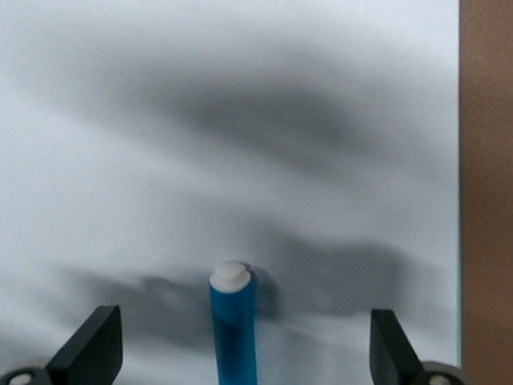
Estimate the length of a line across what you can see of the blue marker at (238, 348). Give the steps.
Actual size ≈ 1.5 cm
Edges: (215, 350), (253, 348)
Size in pixels = √((253 − 215)² + (350 − 348)²) = 38 px
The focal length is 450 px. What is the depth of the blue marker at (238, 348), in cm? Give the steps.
Depth = focal length × actual size ÷ size in pixels = 450 × 1.5 ÷ 38 = 17.8 cm
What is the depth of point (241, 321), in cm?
16.7
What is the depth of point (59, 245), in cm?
17.4
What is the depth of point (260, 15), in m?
0.152
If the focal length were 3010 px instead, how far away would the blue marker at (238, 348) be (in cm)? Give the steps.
Depth = focal length × actual size ÷ size in pixels = 3010 × 1.5 ÷ 38 = 118.8 cm
